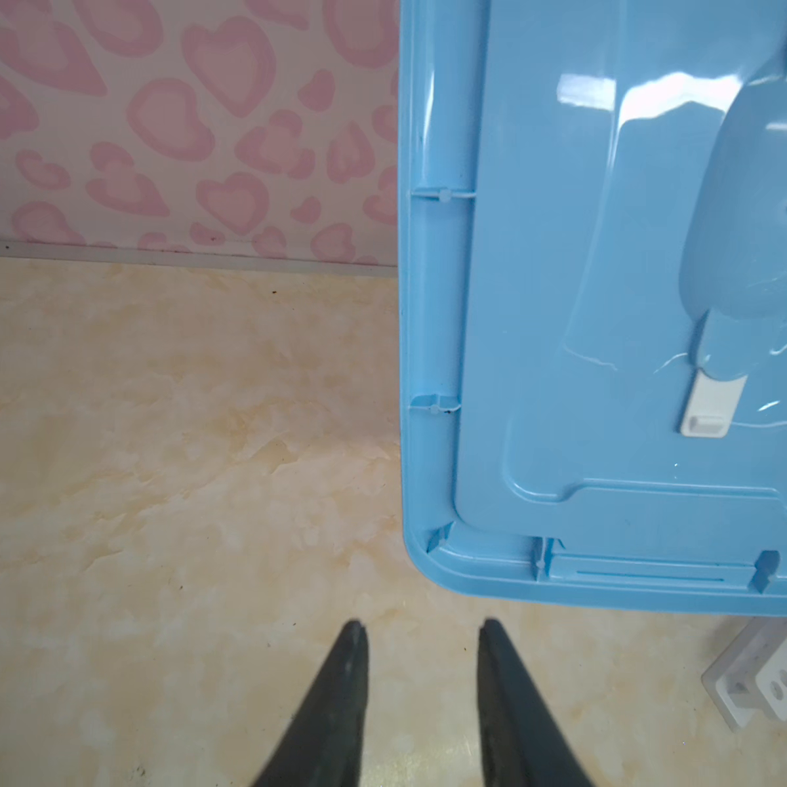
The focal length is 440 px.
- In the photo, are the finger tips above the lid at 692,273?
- no
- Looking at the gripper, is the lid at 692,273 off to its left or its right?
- right
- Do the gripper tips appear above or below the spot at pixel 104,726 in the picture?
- above
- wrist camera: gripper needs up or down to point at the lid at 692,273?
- up
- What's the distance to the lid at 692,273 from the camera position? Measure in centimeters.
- 15.0 cm
